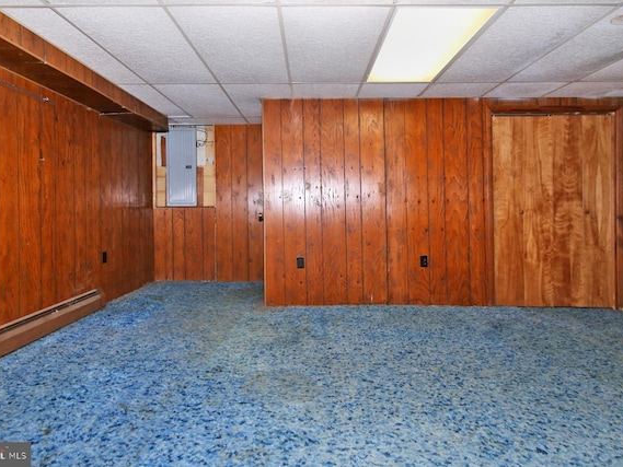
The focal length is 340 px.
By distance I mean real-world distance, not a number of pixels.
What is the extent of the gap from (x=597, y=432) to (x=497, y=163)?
2.56 m

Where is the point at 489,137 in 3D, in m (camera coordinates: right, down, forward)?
(1.73, -0.93, 3.37)

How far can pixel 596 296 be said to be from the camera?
3.38m

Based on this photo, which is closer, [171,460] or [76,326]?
[171,460]

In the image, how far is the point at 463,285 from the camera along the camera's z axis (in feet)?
11.1

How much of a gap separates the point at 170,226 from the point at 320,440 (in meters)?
3.86

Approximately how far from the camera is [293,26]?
2018mm

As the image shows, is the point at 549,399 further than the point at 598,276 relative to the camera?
No

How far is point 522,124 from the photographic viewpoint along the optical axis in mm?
3366

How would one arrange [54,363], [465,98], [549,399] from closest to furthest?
[549,399] → [54,363] → [465,98]

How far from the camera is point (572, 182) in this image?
11.0 feet

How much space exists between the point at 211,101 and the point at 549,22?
2.75 m

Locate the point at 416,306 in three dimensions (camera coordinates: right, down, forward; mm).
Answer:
(1007, 705, 3324)

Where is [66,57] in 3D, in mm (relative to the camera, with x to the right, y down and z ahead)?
(-1698, -1219, 2348)

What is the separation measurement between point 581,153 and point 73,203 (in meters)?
4.71

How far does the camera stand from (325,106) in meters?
3.35

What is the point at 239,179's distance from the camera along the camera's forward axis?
15.1ft

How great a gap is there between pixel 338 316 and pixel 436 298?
1061 millimetres

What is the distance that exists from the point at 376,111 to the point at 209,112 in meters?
1.84

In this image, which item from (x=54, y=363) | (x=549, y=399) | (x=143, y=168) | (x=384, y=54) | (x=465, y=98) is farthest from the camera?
(x=143, y=168)

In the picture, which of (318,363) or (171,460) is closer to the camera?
(171,460)

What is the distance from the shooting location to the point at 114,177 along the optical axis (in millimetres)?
3616

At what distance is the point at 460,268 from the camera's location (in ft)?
11.1
